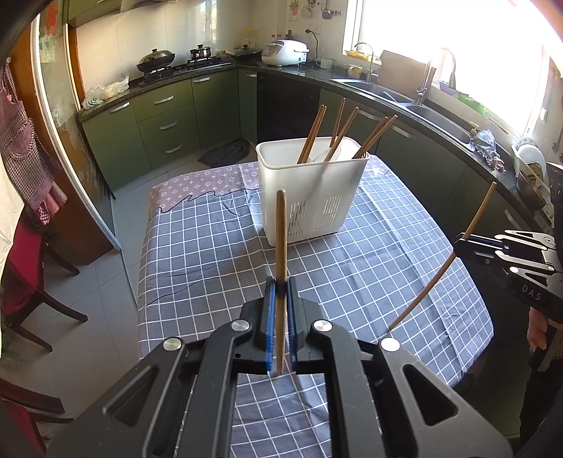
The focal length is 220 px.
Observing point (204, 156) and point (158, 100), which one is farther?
point (204, 156)

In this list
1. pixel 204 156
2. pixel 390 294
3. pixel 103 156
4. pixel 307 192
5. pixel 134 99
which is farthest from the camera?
pixel 204 156

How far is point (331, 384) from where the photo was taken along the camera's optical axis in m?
0.053

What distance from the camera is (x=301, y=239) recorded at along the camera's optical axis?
0.362m

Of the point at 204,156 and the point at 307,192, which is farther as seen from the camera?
the point at 204,156

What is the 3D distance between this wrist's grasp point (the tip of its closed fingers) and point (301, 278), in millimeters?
197

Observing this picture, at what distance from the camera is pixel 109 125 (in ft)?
3.382

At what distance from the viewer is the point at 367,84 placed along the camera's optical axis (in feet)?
3.463

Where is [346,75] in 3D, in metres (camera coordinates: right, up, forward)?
(0.457, 1.053, 1.148)

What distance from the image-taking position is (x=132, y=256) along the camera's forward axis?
1131mm

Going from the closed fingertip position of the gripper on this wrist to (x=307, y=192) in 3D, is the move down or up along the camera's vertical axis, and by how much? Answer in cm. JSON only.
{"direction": "up", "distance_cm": 8.4}

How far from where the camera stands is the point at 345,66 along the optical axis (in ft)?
4.019

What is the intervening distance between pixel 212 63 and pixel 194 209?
5.585ft

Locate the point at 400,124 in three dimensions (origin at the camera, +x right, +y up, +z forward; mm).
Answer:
(509, 446, 724)

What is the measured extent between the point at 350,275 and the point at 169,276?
0.953 feet

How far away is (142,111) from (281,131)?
3.425ft

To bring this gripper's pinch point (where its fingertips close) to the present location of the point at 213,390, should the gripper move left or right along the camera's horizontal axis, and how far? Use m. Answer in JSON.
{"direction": "left", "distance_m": 0.018}

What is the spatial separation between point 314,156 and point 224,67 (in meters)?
1.606

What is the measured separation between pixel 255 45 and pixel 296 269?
2.275m

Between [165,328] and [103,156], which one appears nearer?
[165,328]

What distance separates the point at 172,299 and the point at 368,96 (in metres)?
1.048

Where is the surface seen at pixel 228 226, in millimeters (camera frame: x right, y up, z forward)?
(-92, 8, 381)

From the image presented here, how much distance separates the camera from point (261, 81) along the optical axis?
1260mm

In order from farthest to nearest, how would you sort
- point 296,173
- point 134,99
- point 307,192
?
point 134,99 → point 307,192 → point 296,173

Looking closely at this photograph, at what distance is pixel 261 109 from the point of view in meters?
1.449

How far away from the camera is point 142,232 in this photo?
1252mm

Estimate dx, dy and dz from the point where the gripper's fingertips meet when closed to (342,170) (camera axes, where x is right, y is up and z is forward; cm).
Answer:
(8.1, 11.1, 12.9)
